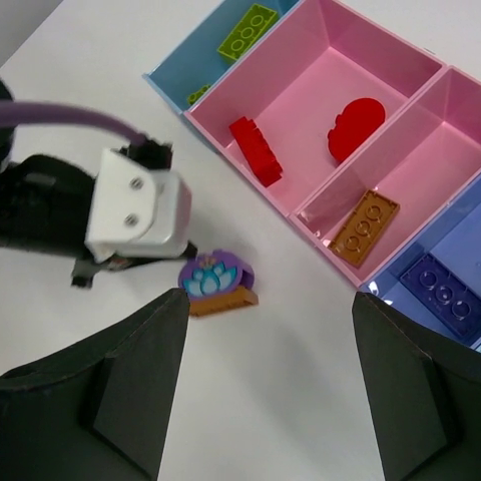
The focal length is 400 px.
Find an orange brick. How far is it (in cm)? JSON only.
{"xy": [366, 226], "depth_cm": 34.0}
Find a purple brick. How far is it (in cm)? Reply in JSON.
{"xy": [443, 294], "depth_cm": 30.4}
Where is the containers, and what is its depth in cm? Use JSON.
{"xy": [338, 55], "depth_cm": 40.6}
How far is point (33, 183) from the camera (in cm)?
23.6
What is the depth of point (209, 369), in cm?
35.3
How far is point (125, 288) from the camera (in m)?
0.407
